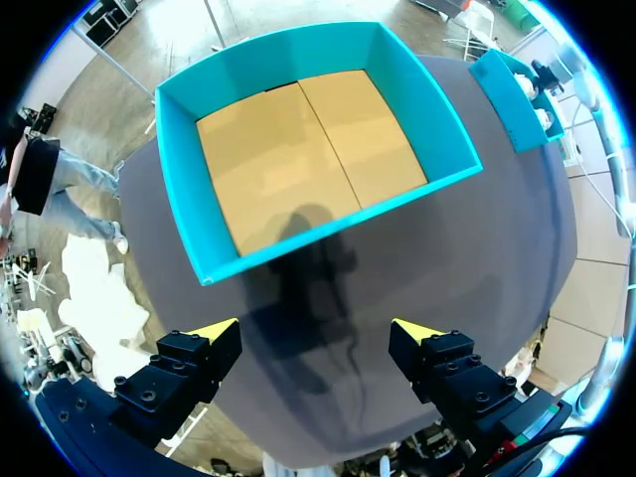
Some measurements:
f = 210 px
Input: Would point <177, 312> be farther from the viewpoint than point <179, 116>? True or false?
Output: True.
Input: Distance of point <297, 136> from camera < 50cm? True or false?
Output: True.
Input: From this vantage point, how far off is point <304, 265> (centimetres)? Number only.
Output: 33.5
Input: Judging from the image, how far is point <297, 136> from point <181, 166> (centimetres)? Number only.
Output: 19.5
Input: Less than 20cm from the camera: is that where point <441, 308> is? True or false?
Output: False.
